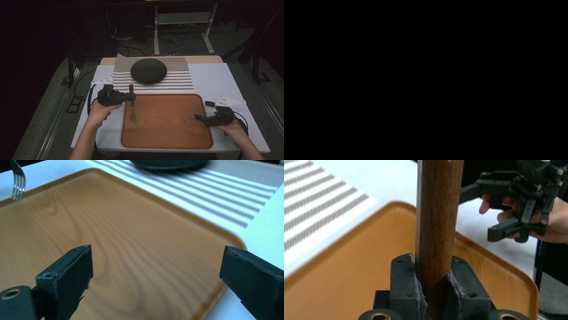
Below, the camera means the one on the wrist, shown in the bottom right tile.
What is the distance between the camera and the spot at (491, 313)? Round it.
Approximately 7 cm.
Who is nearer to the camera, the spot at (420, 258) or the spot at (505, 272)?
The spot at (420, 258).
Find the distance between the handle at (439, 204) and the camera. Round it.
Approximately 8 cm.
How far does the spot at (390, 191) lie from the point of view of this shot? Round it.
Approximately 49 cm.
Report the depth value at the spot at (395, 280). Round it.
Approximately 9 cm.
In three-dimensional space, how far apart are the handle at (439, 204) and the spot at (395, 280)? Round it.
Approximately 3 cm.
